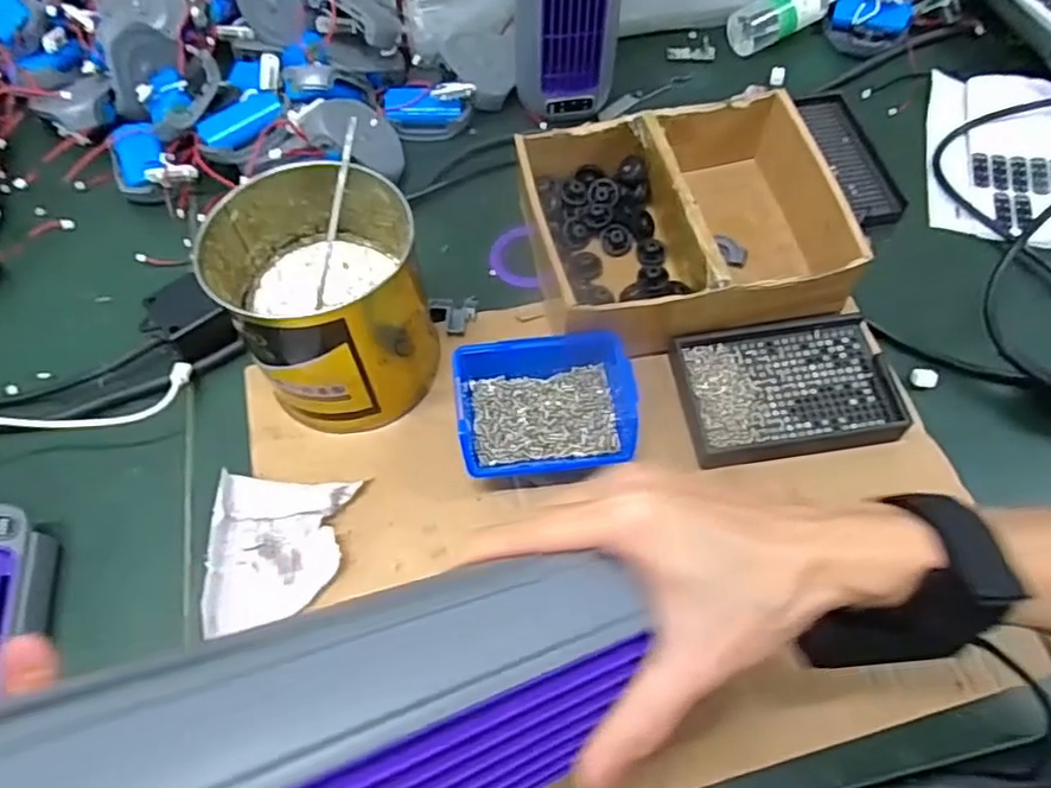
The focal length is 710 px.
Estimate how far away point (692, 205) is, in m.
0.474
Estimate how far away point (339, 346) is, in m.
0.393
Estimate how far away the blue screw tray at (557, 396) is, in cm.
45.5
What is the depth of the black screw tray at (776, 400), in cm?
47.2
